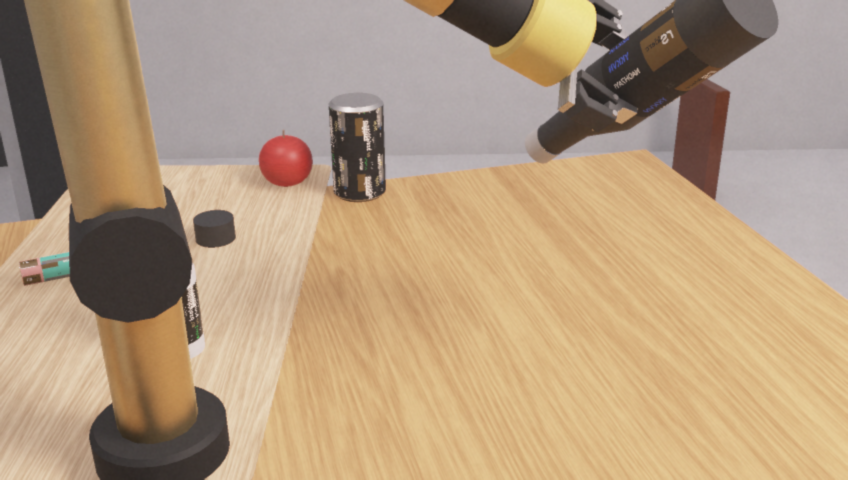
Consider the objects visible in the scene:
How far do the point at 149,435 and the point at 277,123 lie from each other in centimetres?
289.6

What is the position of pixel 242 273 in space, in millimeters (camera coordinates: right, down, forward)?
(-192, 36, 1003)

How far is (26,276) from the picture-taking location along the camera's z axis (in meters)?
0.971

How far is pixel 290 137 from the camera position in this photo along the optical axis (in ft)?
3.910

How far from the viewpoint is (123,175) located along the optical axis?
1.983 feet

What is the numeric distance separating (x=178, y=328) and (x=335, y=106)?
501 mm

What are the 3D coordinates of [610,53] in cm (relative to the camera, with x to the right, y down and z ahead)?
(14.2, -14.2, 71.9)

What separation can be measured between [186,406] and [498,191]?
589 millimetres

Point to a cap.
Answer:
[214,228]

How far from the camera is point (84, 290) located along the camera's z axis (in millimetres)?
615

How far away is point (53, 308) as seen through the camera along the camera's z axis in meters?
0.942

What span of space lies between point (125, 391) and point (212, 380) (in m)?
0.155

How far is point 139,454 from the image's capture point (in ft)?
2.251

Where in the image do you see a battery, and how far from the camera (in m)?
(44, 268), 0.977 m

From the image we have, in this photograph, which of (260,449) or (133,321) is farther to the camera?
(260,449)

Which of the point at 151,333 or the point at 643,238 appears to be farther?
the point at 643,238

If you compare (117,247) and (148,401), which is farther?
(148,401)

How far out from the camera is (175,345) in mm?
677

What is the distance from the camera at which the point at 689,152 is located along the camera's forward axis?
3.143 m
